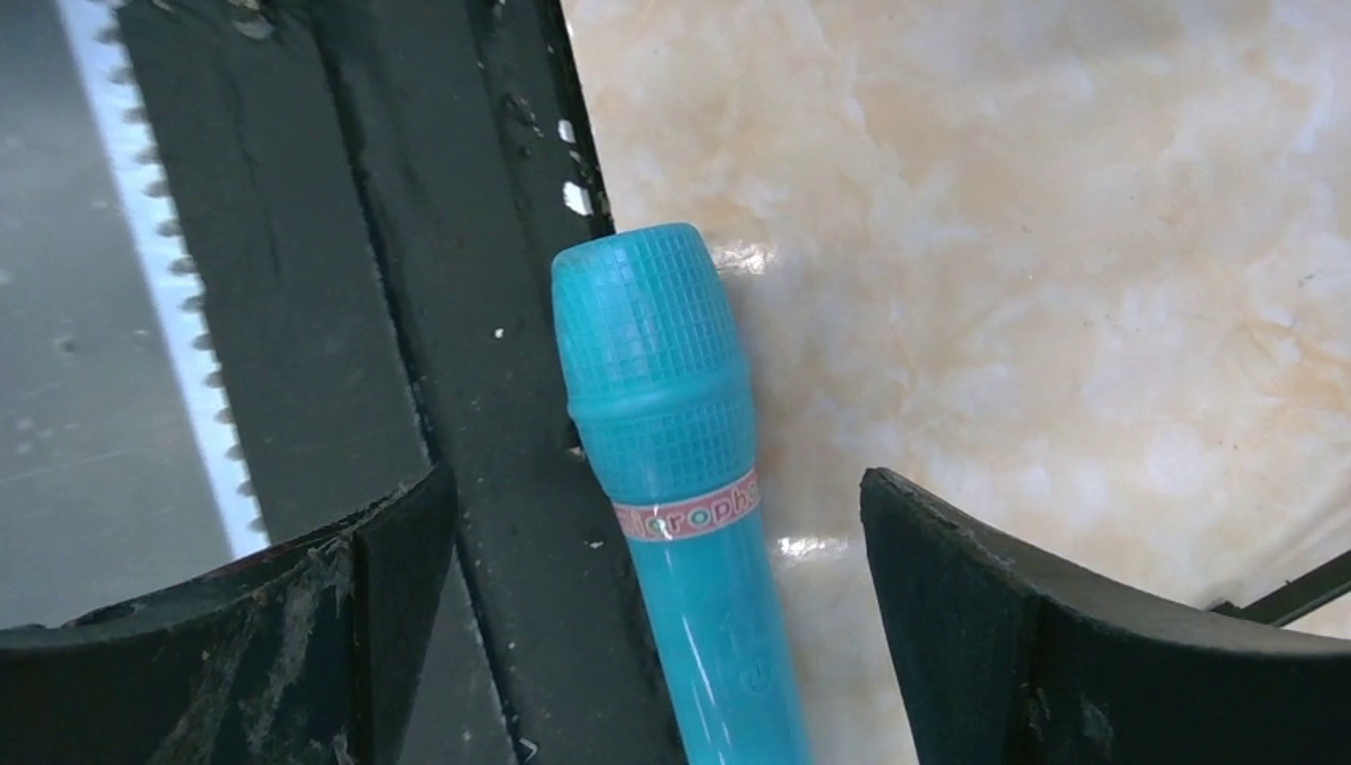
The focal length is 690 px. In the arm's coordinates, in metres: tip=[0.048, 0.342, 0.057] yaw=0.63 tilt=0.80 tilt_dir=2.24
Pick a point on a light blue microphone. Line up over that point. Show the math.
Light blue microphone: at (649, 346)
Going straight down, the gripper lands at: (659, 476)
Gap right in the image ≈ -0.002 m
Gap up in the image ≈ 0.030 m
Image right, in the arm's axes = (cos(yaw), sin(yaw)) = (cos(0.63), sin(0.63)) = (0.808, 0.589)
Image up, in the arm's axes = (-sin(yaw), cos(yaw)) = (-0.589, 0.808)
Move = gap right * image right + gap up * image up = -0.002 * (0.808, 0.589) + 0.030 * (-0.589, 0.808) = (-0.019, 0.023) m
New position = tip + move = (0.048, 0.342) + (-0.019, 0.023) = (0.029, 0.365) m
Distance to move = sqrt((-0.019)^2 + 0.023^2) = 0.030 m
Lined up to begin with (within 0.02 m)? 0.030 >= 0.02, so no
